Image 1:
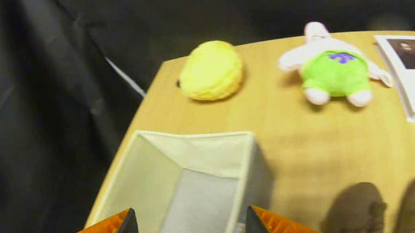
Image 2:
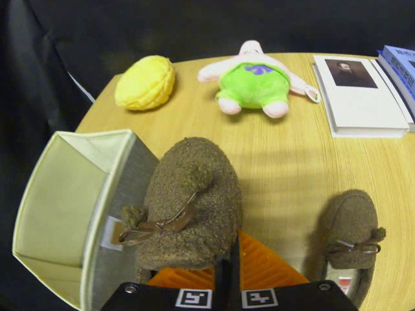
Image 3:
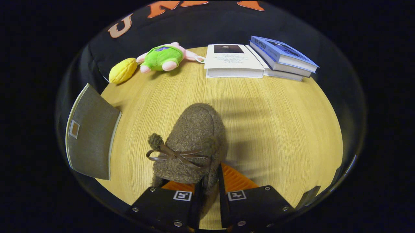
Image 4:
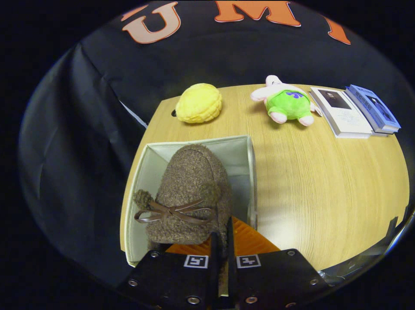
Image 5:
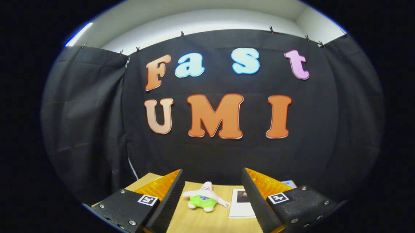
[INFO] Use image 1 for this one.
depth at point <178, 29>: 739mm
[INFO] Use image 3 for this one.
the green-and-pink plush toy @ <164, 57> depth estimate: 245mm
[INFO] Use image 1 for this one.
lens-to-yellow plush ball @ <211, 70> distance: 467mm
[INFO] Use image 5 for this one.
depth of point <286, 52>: 654mm
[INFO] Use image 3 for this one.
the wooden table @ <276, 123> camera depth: 192mm
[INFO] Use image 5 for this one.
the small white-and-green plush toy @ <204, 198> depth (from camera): 428mm
